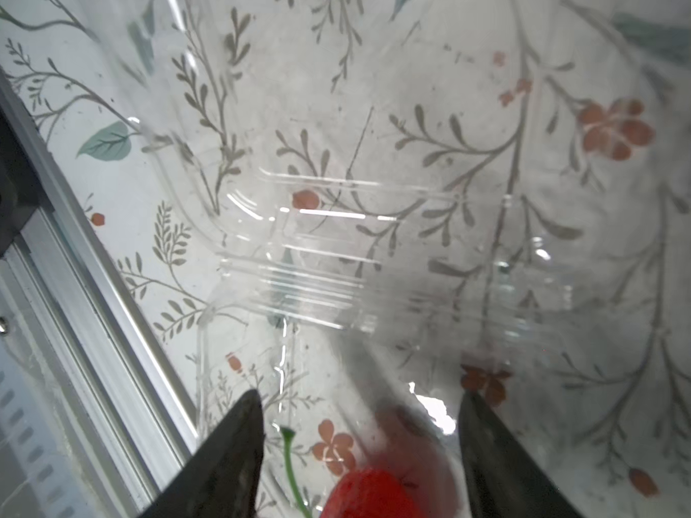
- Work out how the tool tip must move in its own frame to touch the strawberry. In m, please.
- Looks like 0.004 m to the right, 0.036 m down and 0.002 m back.
